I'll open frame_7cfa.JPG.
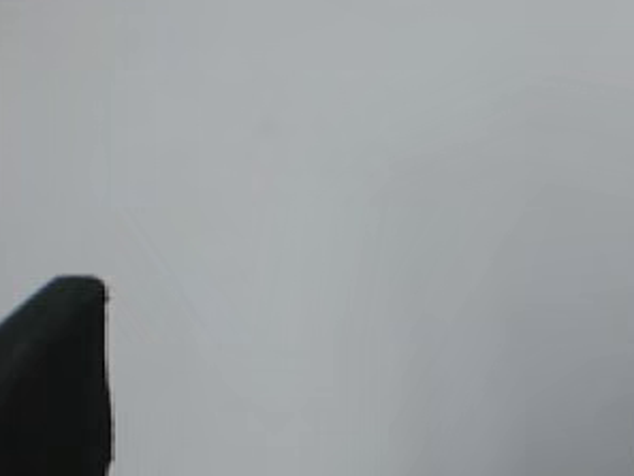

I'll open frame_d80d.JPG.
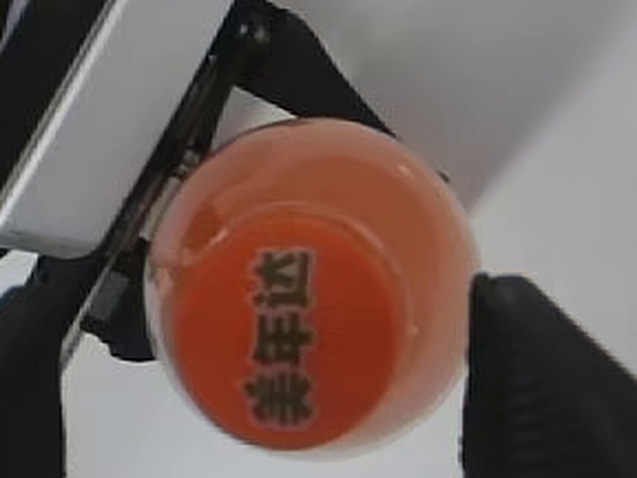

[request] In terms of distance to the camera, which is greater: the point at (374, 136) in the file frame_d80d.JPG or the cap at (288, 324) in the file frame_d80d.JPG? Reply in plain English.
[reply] From the camera's viewpoint, the farther of the point at (374, 136) in the file frame_d80d.JPG and the cap at (288, 324) in the file frame_d80d.JPG is the point at (374, 136) in the file frame_d80d.JPG.
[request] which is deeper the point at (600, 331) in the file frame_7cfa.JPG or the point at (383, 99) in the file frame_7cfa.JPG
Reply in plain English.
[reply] When the point at (600, 331) in the file frame_7cfa.JPG and the point at (383, 99) in the file frame_7cfa.JPG are compared by camera distance, the farther is the point at (383, 99) in the file frame_7cfa.JPG.
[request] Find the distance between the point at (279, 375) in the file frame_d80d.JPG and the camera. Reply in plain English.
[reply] The depth at the point at (279, 375) in the file frame_d80d.JPG is 5.3 inches.
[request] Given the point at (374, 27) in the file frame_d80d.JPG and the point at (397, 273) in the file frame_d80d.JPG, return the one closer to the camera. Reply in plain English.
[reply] For the point at (374, 27) in the file frame_d80d.JPG versus the point at (397, 273) in the file frame_d80d.JPG, closer to the camera is the point at (397, 273) in the file frame_d80d.JPG.
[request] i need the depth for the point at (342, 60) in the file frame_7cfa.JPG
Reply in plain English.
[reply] The estimated depth of the point at (342, 60) in the file frame_7cfa.JPG from the camera is 18.0 inches.
